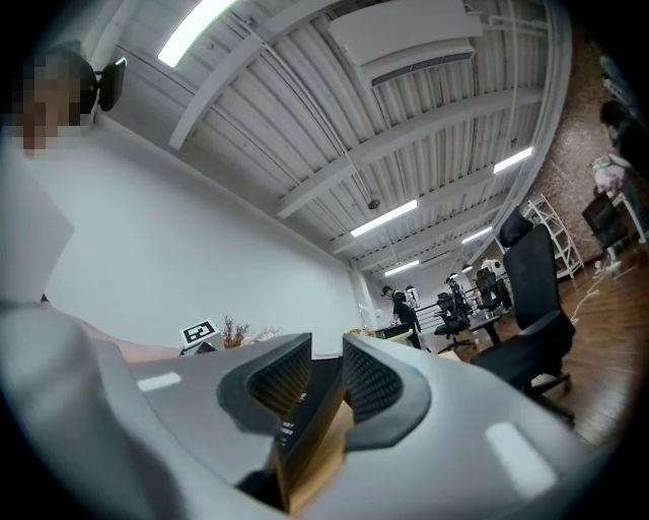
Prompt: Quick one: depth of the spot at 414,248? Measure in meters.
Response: About 4.038 meters

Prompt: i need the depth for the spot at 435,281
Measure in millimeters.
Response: About 4539 millimeters

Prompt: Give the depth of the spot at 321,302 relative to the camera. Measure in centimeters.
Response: About 264.4 centimeters

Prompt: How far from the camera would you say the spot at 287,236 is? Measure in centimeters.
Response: About 251.5 centimeters

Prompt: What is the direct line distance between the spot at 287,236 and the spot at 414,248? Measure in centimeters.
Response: About 352.9 centimeters

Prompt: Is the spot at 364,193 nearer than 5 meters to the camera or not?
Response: Yes

